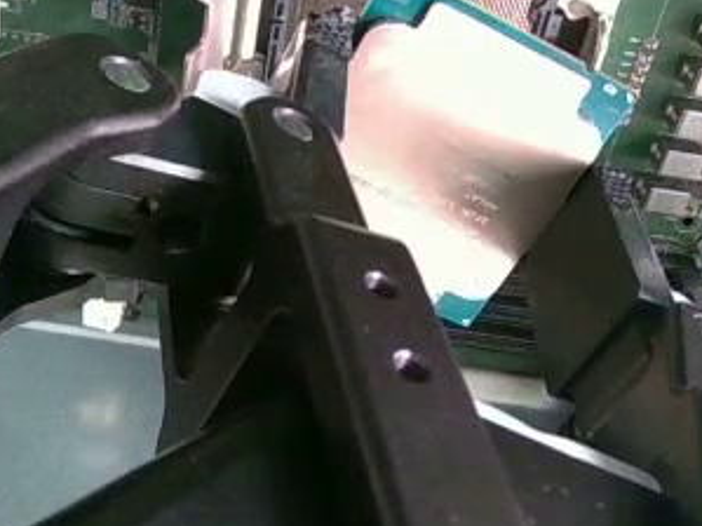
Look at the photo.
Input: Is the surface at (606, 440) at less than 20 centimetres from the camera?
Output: yep
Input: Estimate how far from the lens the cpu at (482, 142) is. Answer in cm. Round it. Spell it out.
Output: fifteen centimetres
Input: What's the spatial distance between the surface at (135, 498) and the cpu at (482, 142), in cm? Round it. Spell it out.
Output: nine centimetres
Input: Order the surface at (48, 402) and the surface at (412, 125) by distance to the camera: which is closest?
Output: the surface at (412, 125)
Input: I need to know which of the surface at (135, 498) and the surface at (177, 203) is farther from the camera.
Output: the surface at (177, 203)
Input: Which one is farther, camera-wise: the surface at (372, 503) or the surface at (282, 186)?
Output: the surface at (282, 186)
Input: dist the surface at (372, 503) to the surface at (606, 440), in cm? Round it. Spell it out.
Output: six centimetres
